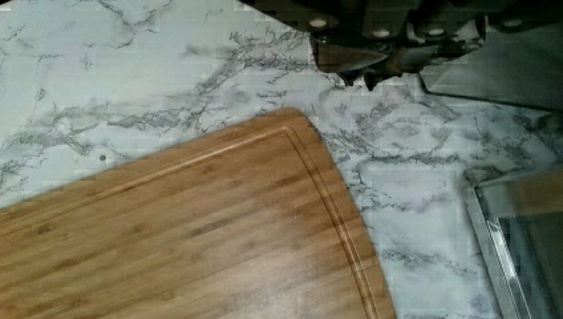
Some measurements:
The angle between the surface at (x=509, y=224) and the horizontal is 14°.
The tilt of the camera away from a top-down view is 10°.
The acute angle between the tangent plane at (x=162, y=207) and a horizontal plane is 0°.
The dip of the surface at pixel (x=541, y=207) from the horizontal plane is 80°.
